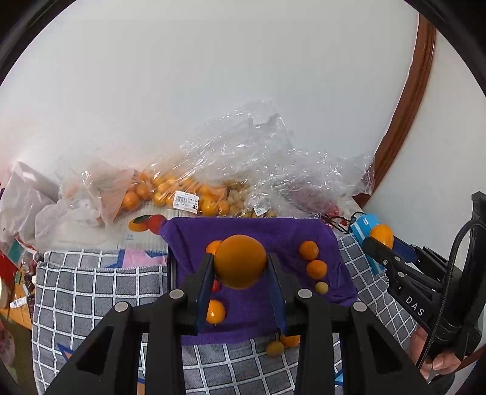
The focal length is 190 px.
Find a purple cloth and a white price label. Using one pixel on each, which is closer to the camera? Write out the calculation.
Purple cloth: at (248, 318), depth ≈ 25.7 cm
White price label: at (184, 200), depth ≈ 36.7 cm
Depths: 25.7 < 36.7
Closer to the camera: purple cloth
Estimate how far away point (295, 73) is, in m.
0.313
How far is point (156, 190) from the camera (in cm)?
36.9
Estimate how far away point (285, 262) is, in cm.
34.2
